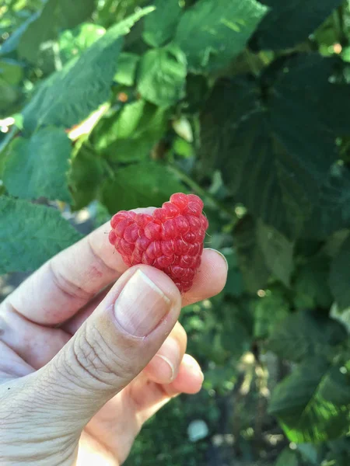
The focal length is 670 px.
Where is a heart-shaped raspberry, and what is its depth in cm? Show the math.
Position in the image: (164, 238)
Edge pixels: (109, 236), (203, 239)
Apparent size = sqrt((203 - 109)^2 + (239 - 236)^2) = 94 px
Real size: about 2.1 cm
Depth = focal length * real size / apparent size = 670 * 2.1 / 94 = 15.0 cm
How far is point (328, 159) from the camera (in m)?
0.18
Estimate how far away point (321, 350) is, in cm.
21.7
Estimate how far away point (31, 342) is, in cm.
18.5
